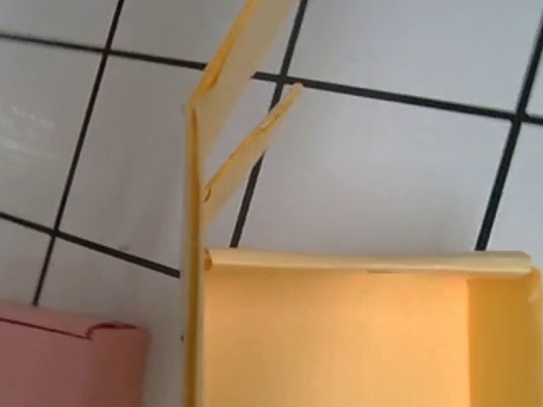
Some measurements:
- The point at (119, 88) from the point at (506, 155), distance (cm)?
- About 18.5 cm.
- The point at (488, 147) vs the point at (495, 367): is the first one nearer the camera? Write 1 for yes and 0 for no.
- 0
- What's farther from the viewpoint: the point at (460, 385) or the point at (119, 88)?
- It would be the point at (119, 88).
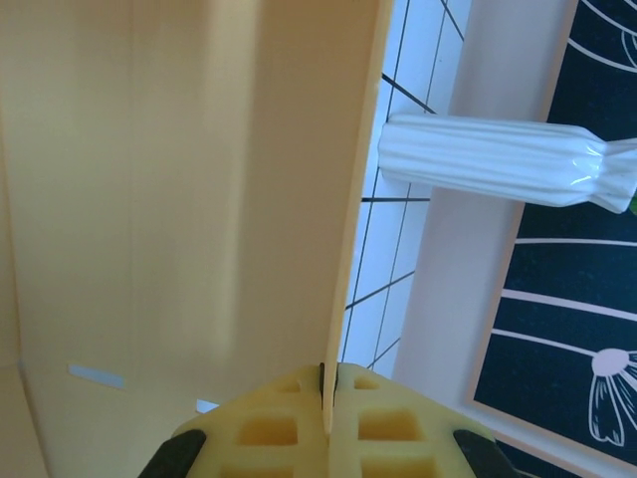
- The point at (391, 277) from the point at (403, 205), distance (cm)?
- About 8.4 cm.
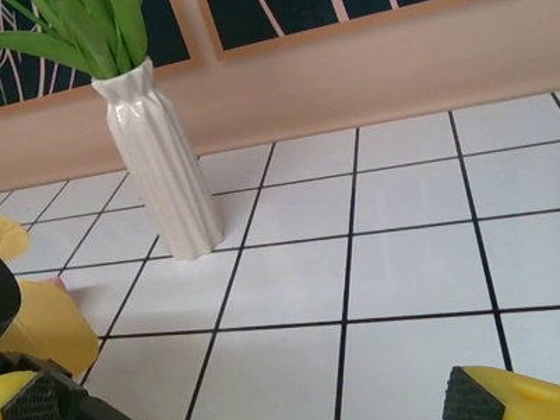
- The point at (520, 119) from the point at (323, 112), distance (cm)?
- About 21.8 cm.
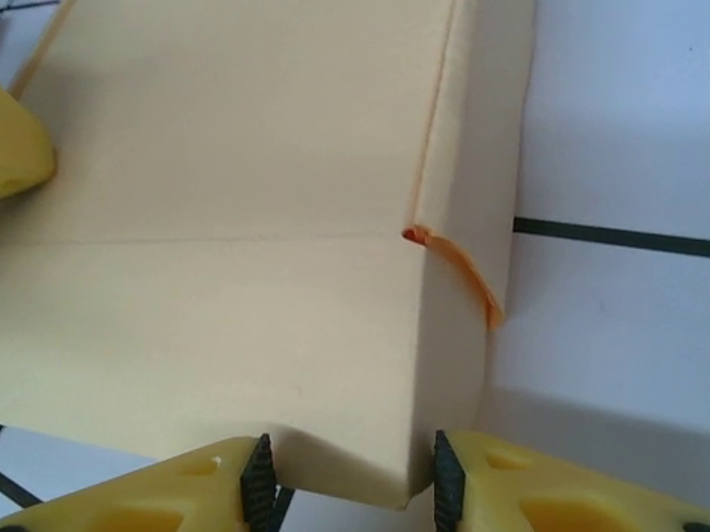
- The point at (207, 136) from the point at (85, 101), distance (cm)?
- About 5.5 cm.
